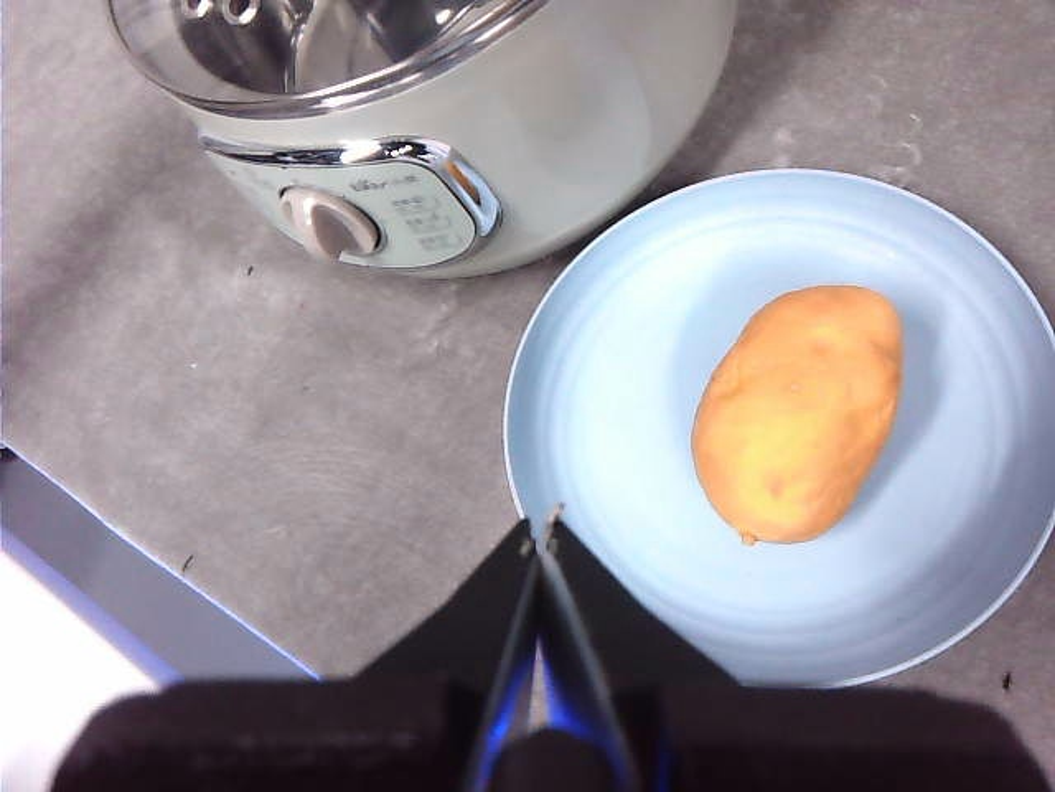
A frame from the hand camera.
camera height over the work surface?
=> roughly 0.300 m
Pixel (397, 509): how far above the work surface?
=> roughly 0.000 m
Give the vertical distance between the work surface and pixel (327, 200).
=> roughly 0.101 m
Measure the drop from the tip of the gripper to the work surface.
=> roughly 0.172 m
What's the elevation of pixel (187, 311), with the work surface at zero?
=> roughly 0.000 m
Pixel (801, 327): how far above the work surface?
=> roughly 0.058 m
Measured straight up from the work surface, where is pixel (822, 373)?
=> roughly 0.059 m
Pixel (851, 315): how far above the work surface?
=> roughly 0.056 m
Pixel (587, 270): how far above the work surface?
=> roughly 0.021 m
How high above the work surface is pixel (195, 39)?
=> roughly 0.112 m
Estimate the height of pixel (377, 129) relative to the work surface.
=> roughly 0.121 m
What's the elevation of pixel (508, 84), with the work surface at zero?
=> roughly 0.116 m
